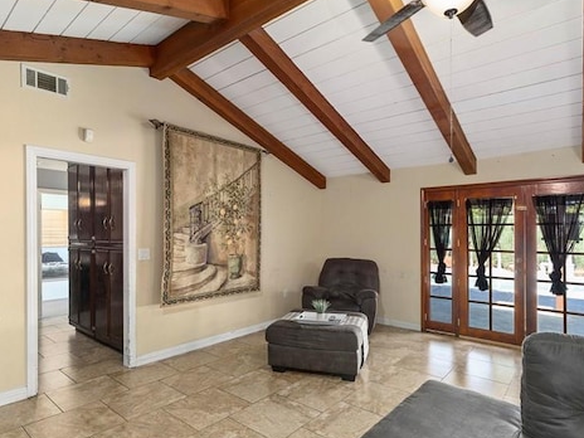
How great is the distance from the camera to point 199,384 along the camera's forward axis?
10.5 feet

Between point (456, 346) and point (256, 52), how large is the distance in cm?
407

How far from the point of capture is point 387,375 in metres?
3.37

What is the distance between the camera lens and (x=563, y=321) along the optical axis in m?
4.02

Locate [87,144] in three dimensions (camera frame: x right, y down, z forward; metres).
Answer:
(-1.96, -0.71, 3.40)

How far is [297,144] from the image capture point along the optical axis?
5.10m

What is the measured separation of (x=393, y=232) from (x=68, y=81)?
4.36 metres

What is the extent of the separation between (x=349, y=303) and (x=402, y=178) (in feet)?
6.69

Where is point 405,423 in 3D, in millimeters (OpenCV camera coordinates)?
(551, 987, 1631)

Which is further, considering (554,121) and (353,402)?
(554,121)

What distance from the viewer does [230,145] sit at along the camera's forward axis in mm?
4550

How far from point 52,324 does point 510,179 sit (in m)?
6.86

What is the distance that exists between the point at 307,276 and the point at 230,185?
2215 millimetres

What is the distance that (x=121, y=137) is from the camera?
3.66 metres

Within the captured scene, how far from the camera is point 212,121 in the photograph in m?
4.46

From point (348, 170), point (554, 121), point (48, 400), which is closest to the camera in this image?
point (48, 400)

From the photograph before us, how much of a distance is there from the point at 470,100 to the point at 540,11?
104 centimetres

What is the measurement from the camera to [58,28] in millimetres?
2925

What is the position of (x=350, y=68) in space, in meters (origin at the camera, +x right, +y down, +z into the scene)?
(0.58, -1.46, 3.42)

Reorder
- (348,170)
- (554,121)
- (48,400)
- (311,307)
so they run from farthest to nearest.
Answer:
1. (348,170)
2. (311,307)
3. (554,121)
4. (48,400)

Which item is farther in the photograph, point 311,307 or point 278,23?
point 311,307

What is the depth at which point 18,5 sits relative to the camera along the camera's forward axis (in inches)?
98.8

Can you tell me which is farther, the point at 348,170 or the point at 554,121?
the point at 348,170
